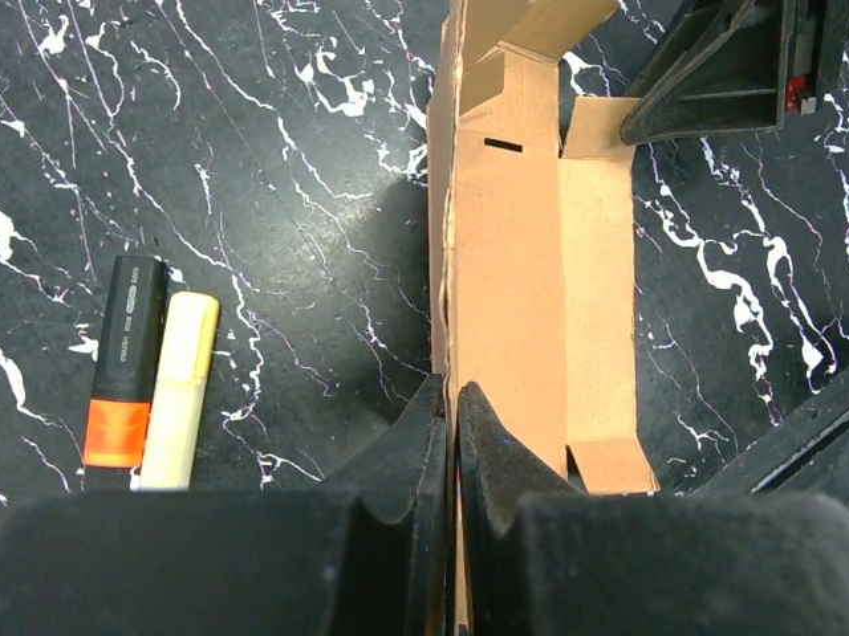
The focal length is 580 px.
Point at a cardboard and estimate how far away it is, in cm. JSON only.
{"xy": [528, 199], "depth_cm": 32.2}
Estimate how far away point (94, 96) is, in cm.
29.3
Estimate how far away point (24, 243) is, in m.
0.286
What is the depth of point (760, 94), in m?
0.293
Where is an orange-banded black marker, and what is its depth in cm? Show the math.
Position in the image: (118, 396)
Edges: (110, 467), (143, 258)
Size in pixels = sqrt((143 - 110)**2 + (467 - 258)**2) = 212 px
Physical size ~ 10.5 cm
Depth = focal length * physical size / size in pixels = 580 * 10.5 / 212 = 28.7 cm
